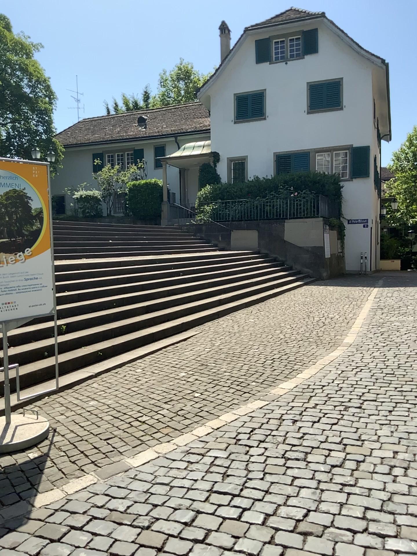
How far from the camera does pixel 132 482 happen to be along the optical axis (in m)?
3.11

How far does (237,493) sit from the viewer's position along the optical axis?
9.49ft

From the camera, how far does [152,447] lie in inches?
144

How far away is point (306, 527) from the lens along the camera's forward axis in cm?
253

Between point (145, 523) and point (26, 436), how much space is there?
5.04 ft

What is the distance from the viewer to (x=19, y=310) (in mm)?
3889

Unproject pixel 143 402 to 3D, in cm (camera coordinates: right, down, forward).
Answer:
(-63, 121, 445)

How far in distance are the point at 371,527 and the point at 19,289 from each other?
10.1 ft

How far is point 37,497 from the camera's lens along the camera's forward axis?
9.72ft

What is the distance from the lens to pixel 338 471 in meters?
3.10

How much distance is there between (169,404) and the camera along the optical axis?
14.5ft

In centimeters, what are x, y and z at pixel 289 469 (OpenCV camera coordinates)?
(55, 132, 318)

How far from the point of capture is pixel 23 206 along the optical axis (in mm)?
3865

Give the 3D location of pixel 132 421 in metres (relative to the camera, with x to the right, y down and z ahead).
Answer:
(-0.68, 1.28, 4.09)
